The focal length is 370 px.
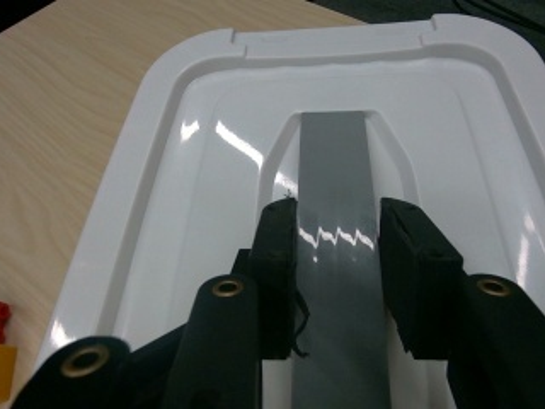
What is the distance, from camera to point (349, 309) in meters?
0.086

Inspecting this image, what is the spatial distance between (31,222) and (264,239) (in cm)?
29.6

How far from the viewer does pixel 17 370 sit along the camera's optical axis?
250mm

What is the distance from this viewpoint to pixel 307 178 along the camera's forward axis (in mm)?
110

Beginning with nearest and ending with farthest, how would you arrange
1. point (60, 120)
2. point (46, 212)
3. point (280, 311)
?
point (280, 311) < point (46, 212) < point (60, 120)

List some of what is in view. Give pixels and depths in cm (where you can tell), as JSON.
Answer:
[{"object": "grey handle", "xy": [332, 161], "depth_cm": 11.4}, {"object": "white lid", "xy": [491, 171]}]

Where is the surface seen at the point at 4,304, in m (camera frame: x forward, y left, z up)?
(0.268, 0.181, -0.068)

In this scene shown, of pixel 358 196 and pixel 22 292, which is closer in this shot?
pixel 358 196

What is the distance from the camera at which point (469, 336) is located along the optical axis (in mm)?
61

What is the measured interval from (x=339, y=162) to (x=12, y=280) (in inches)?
10.94

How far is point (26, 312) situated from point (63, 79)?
24.7 cm

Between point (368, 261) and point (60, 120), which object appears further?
point (60, 120)

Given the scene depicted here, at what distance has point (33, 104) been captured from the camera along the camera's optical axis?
1.268 feet

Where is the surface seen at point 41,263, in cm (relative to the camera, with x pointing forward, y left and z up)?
(28.8, 16.9, -4.3)

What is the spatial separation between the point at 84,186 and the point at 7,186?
7.0cm

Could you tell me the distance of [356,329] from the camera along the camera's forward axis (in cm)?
8.3

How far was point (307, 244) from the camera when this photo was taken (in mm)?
95

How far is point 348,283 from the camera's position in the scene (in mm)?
89
